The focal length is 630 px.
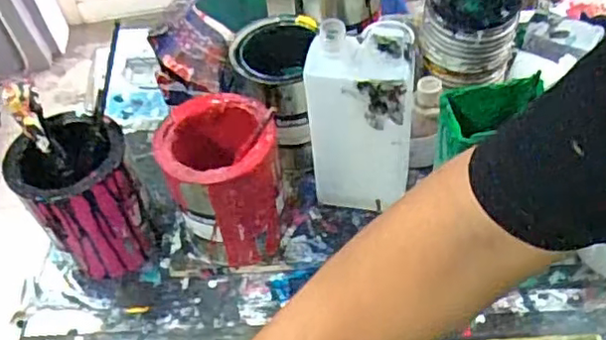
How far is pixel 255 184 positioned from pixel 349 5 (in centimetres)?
28.8

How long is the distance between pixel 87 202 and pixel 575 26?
0.62 m

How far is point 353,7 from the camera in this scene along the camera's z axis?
75.8 cm

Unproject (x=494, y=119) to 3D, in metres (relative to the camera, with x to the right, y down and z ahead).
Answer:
(0.156, -0.041, 0.502)

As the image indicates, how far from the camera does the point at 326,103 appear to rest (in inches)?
22.16

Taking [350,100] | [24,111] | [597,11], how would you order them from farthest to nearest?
[597,11] > [24,111] > [350,100]

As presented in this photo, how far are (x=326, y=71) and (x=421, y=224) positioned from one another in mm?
206

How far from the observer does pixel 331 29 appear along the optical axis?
55.1 centimetres

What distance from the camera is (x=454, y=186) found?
0.37 meters

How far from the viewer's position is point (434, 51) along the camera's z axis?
0.70 metres

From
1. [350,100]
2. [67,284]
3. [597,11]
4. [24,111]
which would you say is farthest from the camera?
[597,11]

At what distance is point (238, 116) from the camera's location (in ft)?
1.99

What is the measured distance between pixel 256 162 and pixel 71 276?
0.27 m

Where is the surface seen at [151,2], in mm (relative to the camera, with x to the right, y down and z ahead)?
(-536, -603, 2336)

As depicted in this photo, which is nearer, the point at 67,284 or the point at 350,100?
the point at 350,100

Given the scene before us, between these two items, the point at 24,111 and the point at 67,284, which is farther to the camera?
the point at 67,284

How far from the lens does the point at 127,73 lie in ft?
2.96

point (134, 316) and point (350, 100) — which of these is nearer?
point (350, 100)

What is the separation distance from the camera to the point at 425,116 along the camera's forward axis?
67.9cm

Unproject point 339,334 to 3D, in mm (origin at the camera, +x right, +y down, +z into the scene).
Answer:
(24, 105, 404)

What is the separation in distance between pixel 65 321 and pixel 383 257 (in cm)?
40.5

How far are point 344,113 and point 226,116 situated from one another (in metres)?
0.12

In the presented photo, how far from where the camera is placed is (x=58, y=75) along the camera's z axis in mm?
2115
